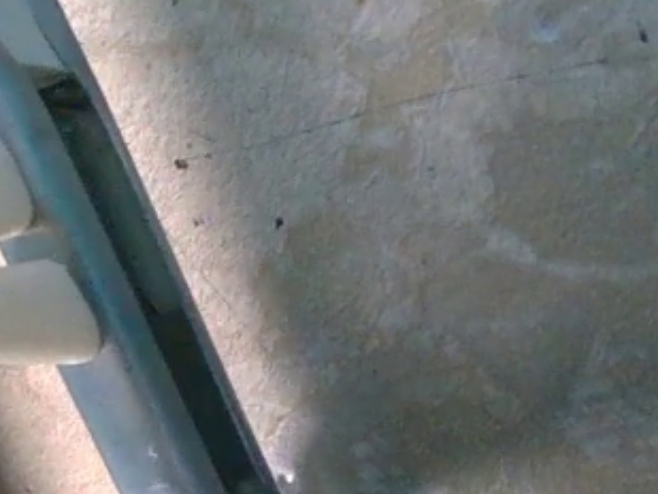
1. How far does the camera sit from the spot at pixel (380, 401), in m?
0.097 m.
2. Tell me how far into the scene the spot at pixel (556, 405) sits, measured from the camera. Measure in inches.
3.6 in.
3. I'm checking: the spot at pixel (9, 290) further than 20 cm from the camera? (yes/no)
No.
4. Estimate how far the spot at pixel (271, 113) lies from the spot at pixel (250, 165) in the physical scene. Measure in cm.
0.6 cm.
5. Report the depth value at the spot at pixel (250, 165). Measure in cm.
9.8 cm.
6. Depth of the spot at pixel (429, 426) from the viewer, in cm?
9.6 cm.
